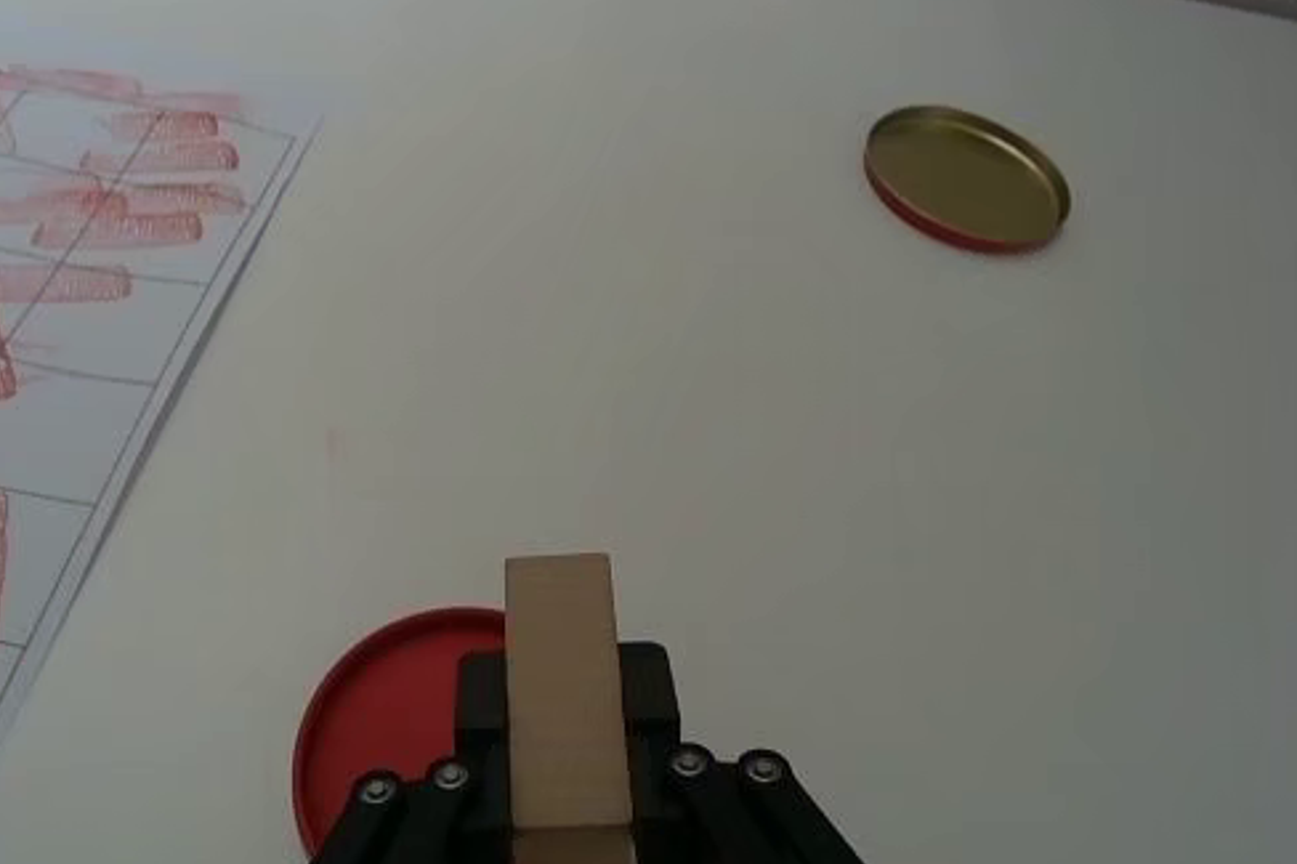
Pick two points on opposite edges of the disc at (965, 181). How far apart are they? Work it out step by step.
Real span ≈ 6.3 cm
Endpoints: (868, 142), (1063, 220)
Span in the image = √((1063 − 868)² + (220 − 142)²) = 210 px
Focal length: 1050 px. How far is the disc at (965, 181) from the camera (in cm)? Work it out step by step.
Depth = focal length × real span ÷ span in the image = 1050 × 6.3 ÷ 210 = 31.5 cm
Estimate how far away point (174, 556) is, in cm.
22.5
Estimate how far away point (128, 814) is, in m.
0.196
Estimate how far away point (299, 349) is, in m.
0.258
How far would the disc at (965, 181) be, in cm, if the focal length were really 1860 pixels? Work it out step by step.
Depth = focal length × real span ÷ span in the image = 1860 × 6.3 ÷ 210 = 55.8 cm
